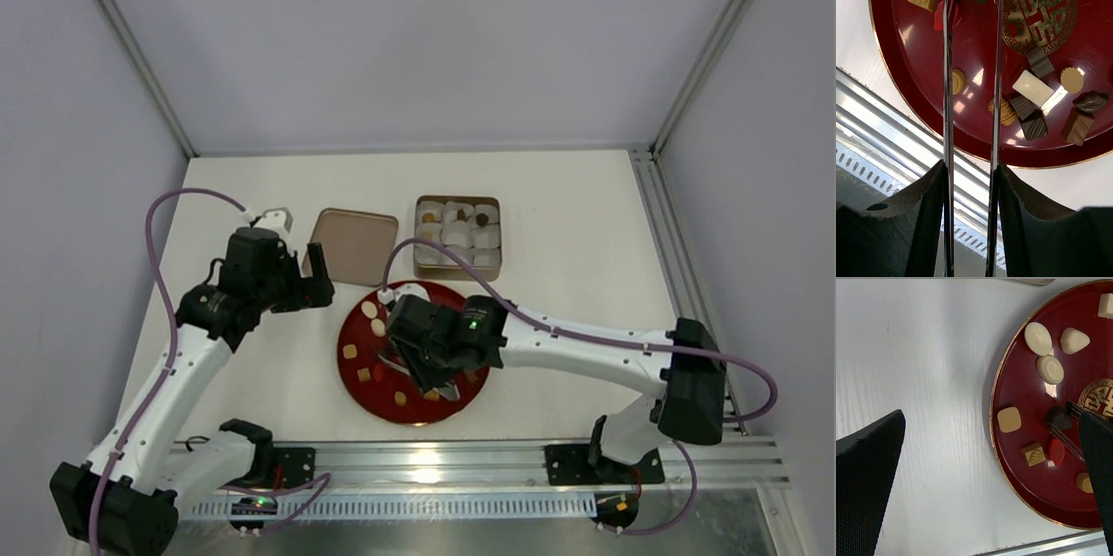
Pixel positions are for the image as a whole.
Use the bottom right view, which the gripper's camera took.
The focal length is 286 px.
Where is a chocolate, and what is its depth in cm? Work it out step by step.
Pixel: (1040, 338)
Opposite edges: (1030, 323), (1045, 354)
Size in pixels = sqrt((1045 - 1030)^2 + (354 - 323)^2) = 34 px
True size: about 3.8 cm
Depth = focal length * true size / size in pixels = 286 * 3.8 / 34 = 32.0 cm
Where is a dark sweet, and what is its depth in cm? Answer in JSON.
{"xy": [1058, 418], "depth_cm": 32.8}
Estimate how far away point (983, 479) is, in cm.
33.3
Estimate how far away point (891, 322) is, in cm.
29.0
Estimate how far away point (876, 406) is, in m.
0.295
